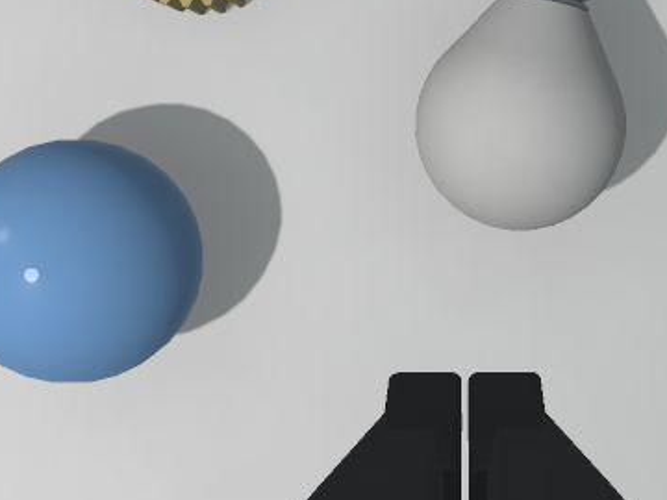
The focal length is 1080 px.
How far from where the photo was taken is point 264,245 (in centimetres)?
33.9

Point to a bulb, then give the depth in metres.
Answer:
(528, 87), 0.269 metres

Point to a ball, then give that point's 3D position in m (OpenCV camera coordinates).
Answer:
(73, 262), at (-0.063, 0.003, 0.278)

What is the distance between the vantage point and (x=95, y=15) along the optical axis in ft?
1.108

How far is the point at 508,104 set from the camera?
0.270 meters

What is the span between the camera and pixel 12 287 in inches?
11.00

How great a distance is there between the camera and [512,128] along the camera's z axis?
270 millimetres

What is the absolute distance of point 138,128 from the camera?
13.38 inches

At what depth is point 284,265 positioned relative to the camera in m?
0.339
